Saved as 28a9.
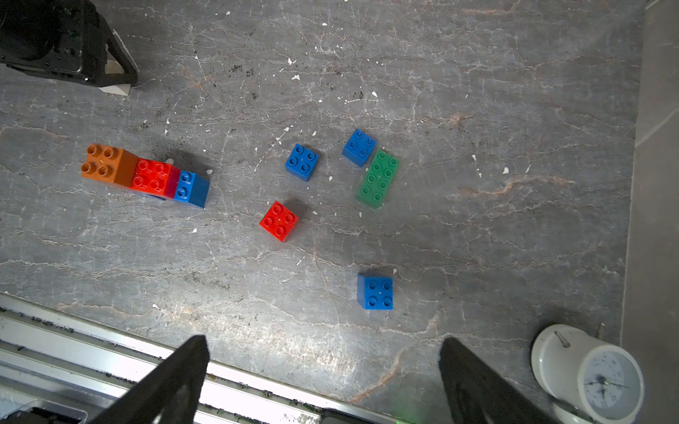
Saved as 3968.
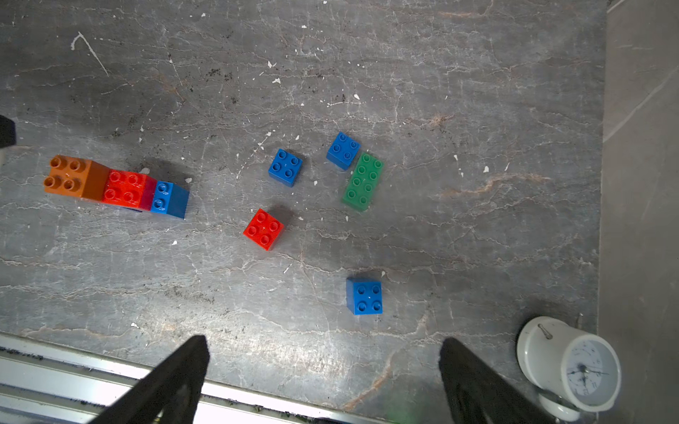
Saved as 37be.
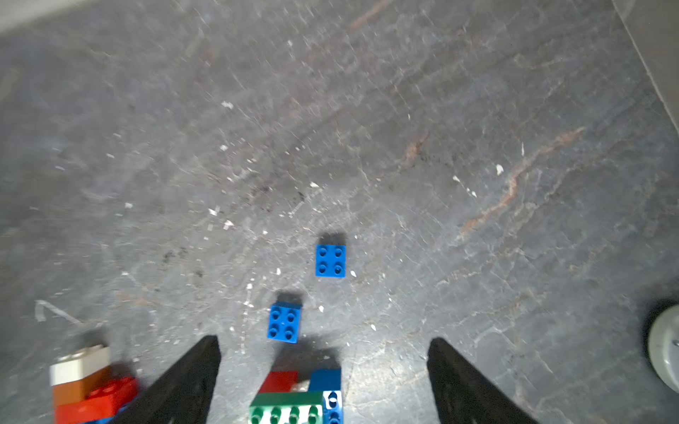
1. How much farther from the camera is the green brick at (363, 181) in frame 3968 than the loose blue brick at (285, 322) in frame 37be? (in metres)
0.049 m
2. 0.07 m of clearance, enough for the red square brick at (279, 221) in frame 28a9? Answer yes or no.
yes
